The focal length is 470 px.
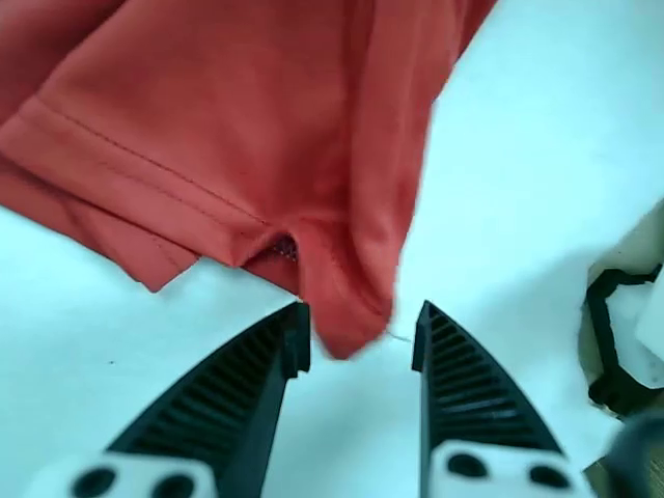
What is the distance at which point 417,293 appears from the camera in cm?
19.9

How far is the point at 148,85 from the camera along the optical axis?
0.468ft

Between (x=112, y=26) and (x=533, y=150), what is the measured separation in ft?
0.49

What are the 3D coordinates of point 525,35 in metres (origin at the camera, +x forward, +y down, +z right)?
(0.161, -0.074, 0.066)

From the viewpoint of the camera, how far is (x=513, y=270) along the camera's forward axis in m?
0.20

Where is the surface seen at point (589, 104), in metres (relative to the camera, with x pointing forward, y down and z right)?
(0.177, -0.055, 0.097)

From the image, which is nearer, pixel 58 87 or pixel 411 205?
pixel 58 87

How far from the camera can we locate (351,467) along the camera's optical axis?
0.23 metres

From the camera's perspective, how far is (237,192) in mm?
161

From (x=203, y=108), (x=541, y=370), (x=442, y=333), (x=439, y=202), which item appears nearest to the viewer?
(x=442, y=333)

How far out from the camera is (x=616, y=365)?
23.0 centimetres

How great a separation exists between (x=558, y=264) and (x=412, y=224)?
0.07 m

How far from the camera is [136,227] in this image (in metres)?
0.16

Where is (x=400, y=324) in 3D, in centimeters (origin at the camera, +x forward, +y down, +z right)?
(20.4, 3.2, 3.0)

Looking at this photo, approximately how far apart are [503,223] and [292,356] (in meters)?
0.11

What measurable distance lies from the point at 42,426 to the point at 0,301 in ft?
0.19

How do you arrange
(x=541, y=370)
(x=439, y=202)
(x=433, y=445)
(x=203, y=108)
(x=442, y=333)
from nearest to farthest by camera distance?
(x=433, y=445) → (x=442, y=333) → (x=203, y=108) → (x=439, y=202) → (x=541, y=370)

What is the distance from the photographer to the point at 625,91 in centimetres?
17.8

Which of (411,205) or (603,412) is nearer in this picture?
(411,205)

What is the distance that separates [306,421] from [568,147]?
16.1 centimetres

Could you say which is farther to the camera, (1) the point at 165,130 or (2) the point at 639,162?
(2) the point at 639,162

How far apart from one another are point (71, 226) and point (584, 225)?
7.83 inches

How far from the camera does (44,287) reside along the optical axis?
0.17 m
